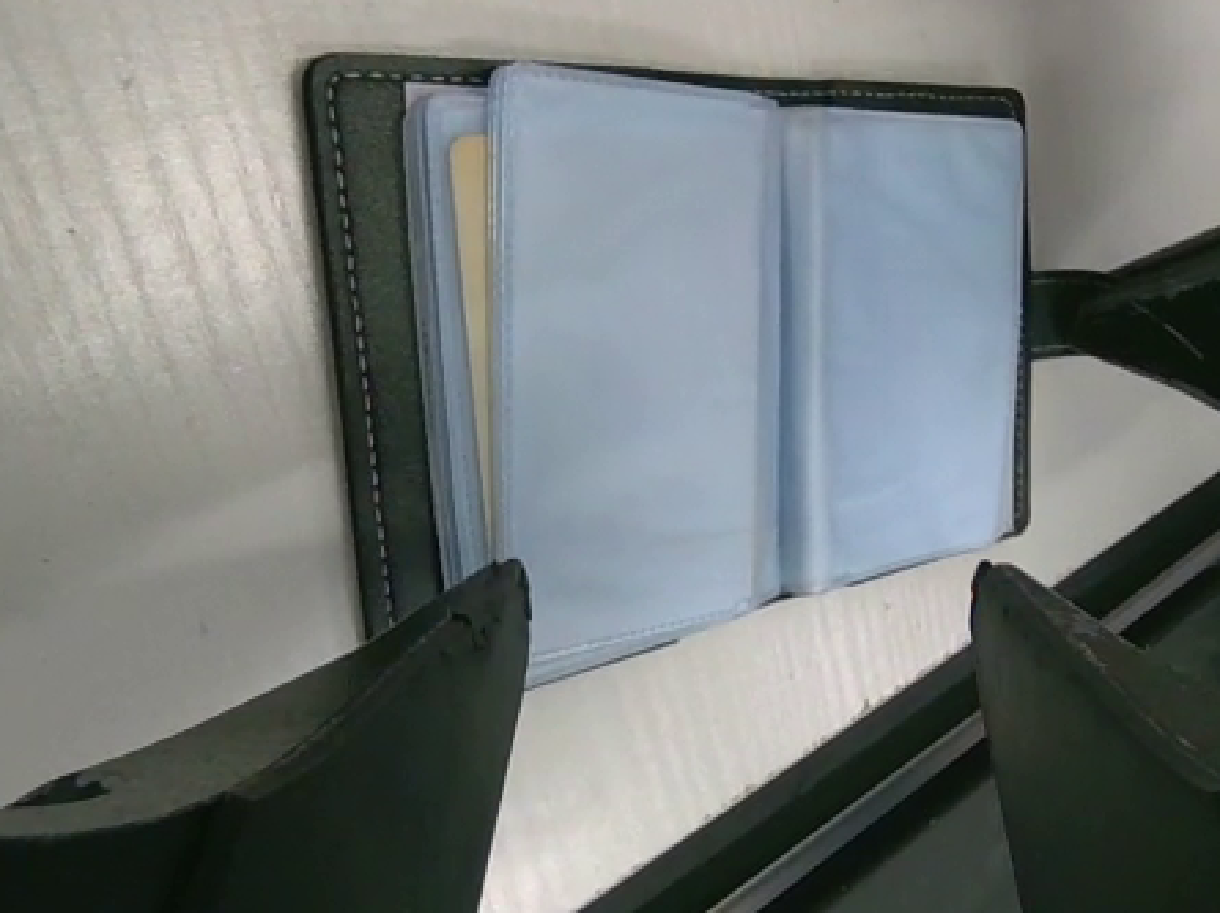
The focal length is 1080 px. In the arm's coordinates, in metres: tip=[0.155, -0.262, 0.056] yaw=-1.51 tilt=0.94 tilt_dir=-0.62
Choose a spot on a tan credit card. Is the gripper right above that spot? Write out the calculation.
Tan credit card: at (467, 149)
Where the gripper would land: (593, 529)
Gap right in the image ≈ -0.018 m
Gap up in the image ≈ 0.059 m
Image right, in the arm's axes = (cos(yaw), sin(yaw)) = (cos(-1.51), sin(-1.51)) = (0.061, -0.998)
Image up, in the arm's axes = (-sin(yaw), cos(yaw)) = (0.998, 0.061)
Move = gap right × image right + gap up × image up = -0.018 × (0.061, -0.998) + 0.059 × (0.998, 0.061) = (0.058, 0.022) m
Goal = tip + move = (0.155, -0.262) + (0.058, 0.022) = (0.213, -0.240) m
Length of the move = √(0.058² + 0.022²) = 0.062 m
Lined up (within 0.02 m)? 0.062 ≥ 0.02, so no
